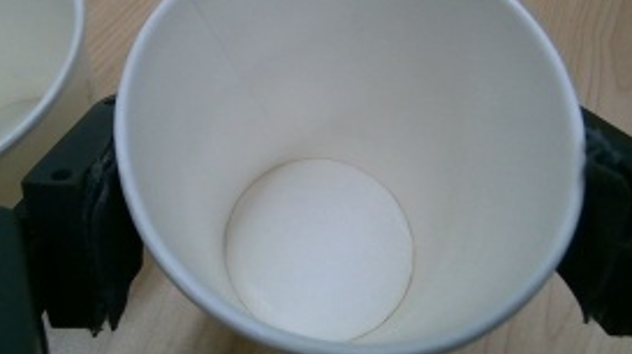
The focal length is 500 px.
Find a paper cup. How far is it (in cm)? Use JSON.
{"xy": [350, 128], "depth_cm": 13.5}
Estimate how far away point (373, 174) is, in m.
0.14
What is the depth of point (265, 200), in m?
0.14
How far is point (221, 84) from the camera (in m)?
0.10
